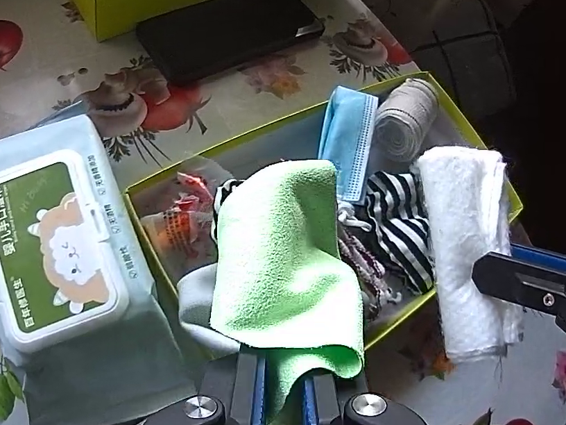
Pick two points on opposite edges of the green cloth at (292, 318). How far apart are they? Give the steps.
Actual size ≈ 3.7 cm
Endpoints: (222, 333), (361, 304)
Size in pixels = sqrt((361 - 222)^2 + (333 - 304)^2) = 142 px
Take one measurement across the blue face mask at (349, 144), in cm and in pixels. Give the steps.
Actual size ≈ 3.4 cm
Endpoints: (319, 140), (369, 148)
Size in pixels = sqrt((369 - 319)^2 + (148 - 140)^2) = 51 px
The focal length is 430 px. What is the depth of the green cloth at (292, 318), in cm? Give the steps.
Depth = focal length * actual size / size in pixels = 430 * 3.7 / 142 = 11.2 cm
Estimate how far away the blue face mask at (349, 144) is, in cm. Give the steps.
Depth = focal length * actual size / size in pixels = 430 * 3.4 / 51 = 28.7 cm
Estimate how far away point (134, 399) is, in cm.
20.1
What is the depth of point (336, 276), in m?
0.119
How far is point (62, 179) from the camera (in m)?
0.199
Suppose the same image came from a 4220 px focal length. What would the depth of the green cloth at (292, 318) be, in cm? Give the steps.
Depth = focal length * actual size / size in pixels = 4220 * 3.7 / 142 = 110.0 cm
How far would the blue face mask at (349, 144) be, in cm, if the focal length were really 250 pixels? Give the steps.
Depth = focal length * actual size / size in pixels = 250 * 3.4 / 51 = 16.7 cm
